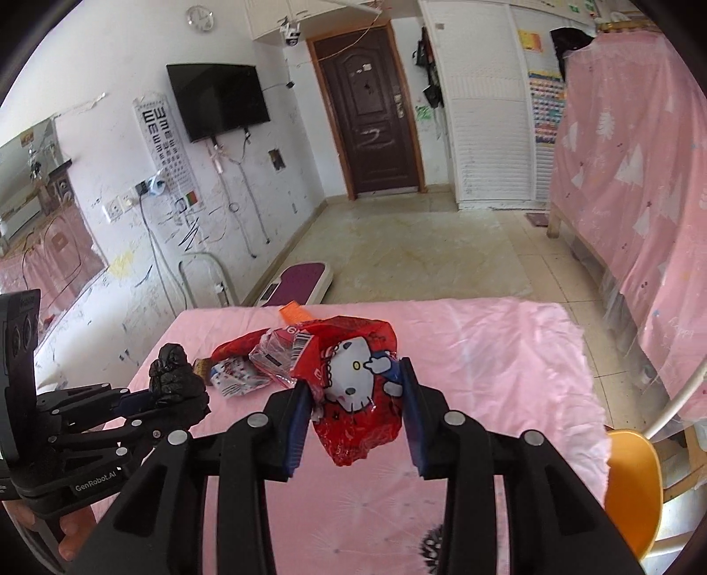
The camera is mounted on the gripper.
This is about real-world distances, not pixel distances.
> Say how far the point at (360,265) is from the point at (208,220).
104.8 cm
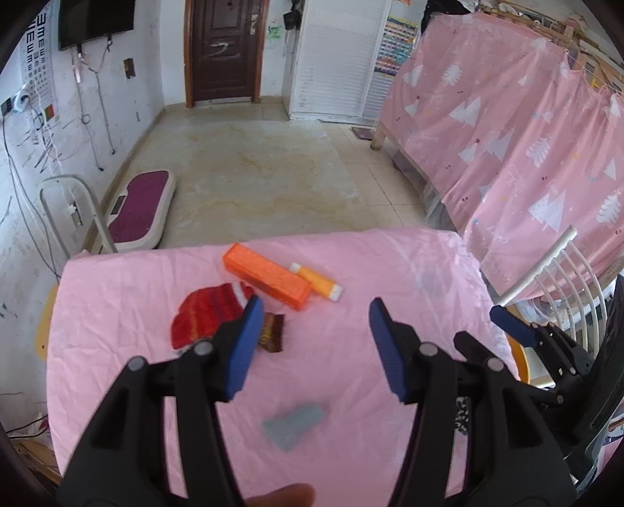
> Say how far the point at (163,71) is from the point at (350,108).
217.1 cm
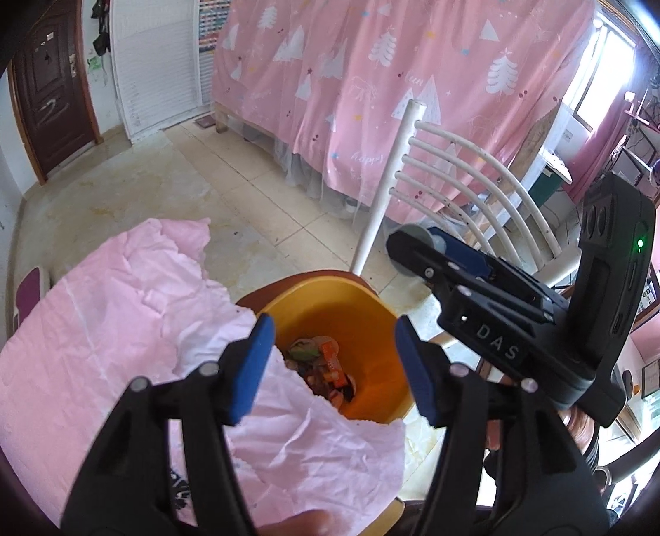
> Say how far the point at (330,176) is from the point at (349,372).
90.6 cm
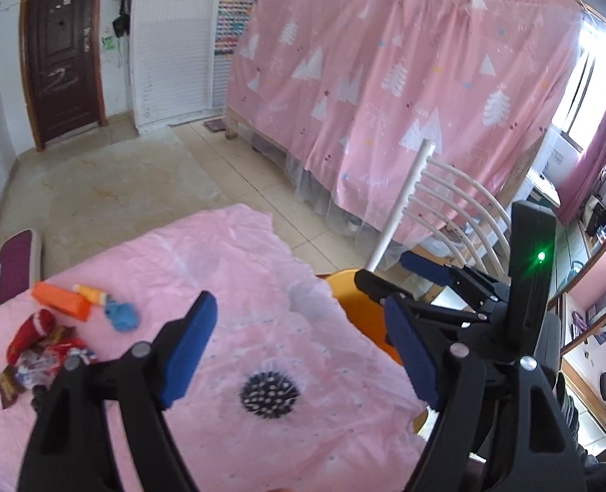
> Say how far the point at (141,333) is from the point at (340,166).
118.7 cm
